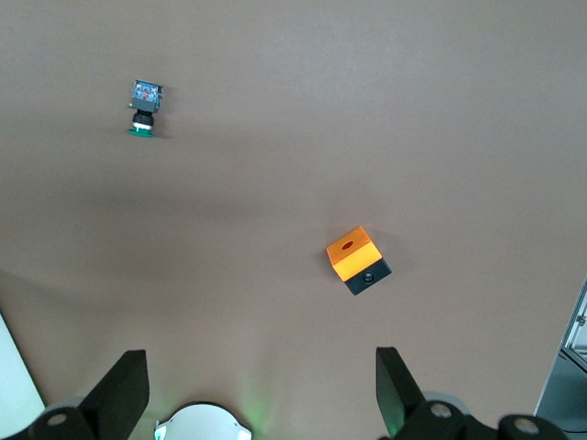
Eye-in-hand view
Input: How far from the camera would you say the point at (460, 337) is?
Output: 75.2 centimeters.
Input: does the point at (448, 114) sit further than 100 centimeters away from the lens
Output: No.
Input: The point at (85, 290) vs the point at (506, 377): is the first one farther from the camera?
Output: No.
